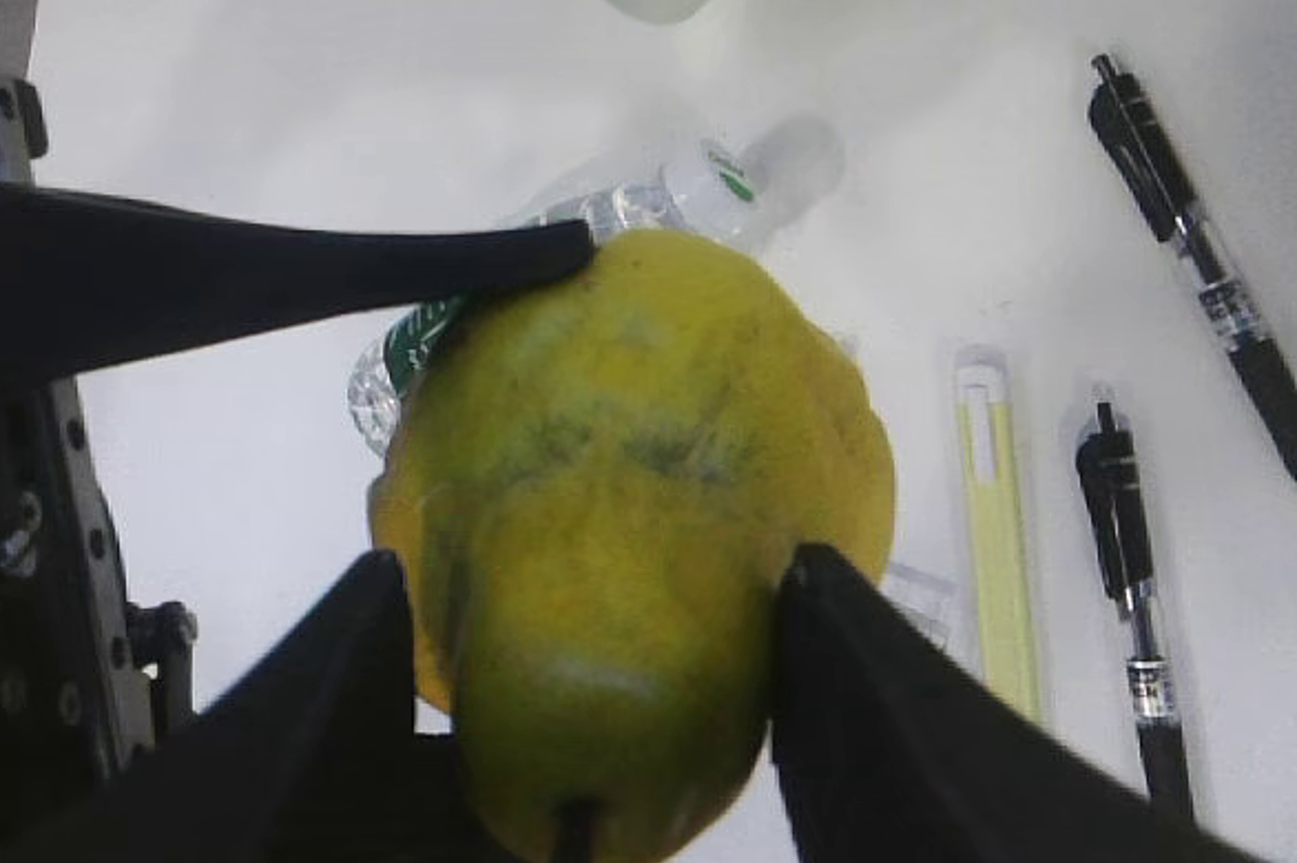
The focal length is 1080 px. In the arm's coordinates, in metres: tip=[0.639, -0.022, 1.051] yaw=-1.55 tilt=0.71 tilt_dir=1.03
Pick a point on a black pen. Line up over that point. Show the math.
Black pen: at (1132, 136)
Going straight down, the gripper lands at: (582, 574)
Gap right in the image ≈ 0.014 m
Gap up in the image ≈ 0.072 m
Image right, in the arm's axes = (cos(yaw), sin(yaw)) = (cos(-1.55), sin(-1.55)) = (0.021, -1.000)
Image up, in the arm's axes = (-sin(yaw), cos(yaw)) = (1.000, 0.021)
Move = gap right × image right + gap up × image up = 0.014 × (0.021, -1.000) + 0.072 × (1.000, 0.021) = (0.072, -0.012) m
Goal = tip + move = (0.639, -0.022) + (0.072, -0.012) = (0.711, -0.034) m
Distance to move = √(0.072² + (-0.012)²) = 0.073 m
Lined up before moving (within 0.02 m)? 0.073 ≥ 0.02, so no
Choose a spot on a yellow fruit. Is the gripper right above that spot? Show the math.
Yellow fruit: at (625, 443)
Going straight down, the gripper lands at: (582, 574)
Gap right in the image ≈ 0.009 m
Gap up in the image ≈ 0.016 m
Image right, in the arm's axes = (cos(yaw), sin(yaw)) = (cos(-1.55), sin(-1.55)) = (0.021, -1.000)
Image up, in the arm's axes = (-sin(yaw), cos(yaw)) = (1.000, 0.021)
Move = gap right × image right + gap up × image up = 0.009 × (0.021, -1.000) + 0.016 × (1.000, 0.021) = (0.016, -0.009) m
Goal = tip + move = (0.639, -0.022) + (0.016, -0.009) = (0.655, -0.031) m
Distance to move = √(0.016² + (-0.009)²) = 0.018 m
Lined up (within 0.02 m)? 0.018 < 0.02, so yes
